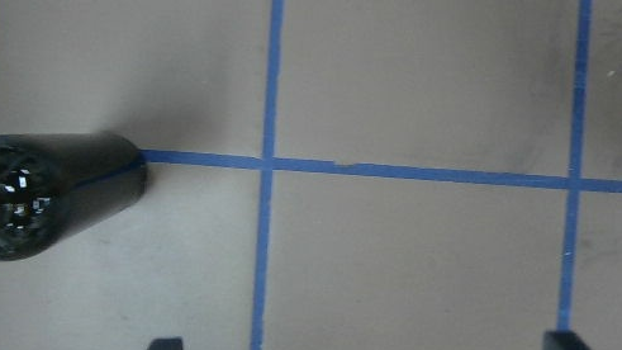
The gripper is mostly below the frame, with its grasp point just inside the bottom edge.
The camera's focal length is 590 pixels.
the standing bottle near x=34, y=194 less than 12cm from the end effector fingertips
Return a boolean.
false
